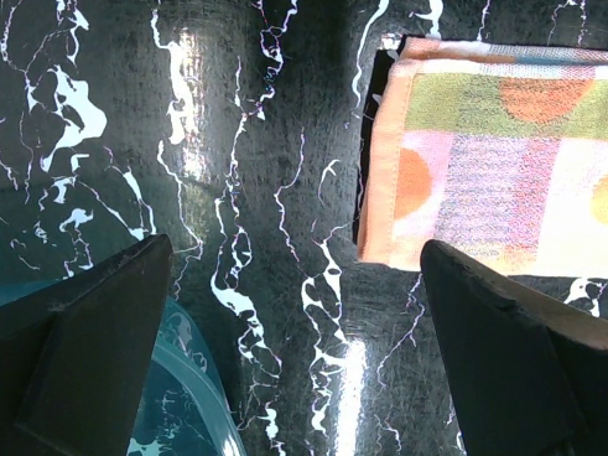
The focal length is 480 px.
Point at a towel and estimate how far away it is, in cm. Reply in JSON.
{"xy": [544, 160], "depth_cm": 25.5}
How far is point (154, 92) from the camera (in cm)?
24.6
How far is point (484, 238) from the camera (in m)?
0.272
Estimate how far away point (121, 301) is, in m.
0.109
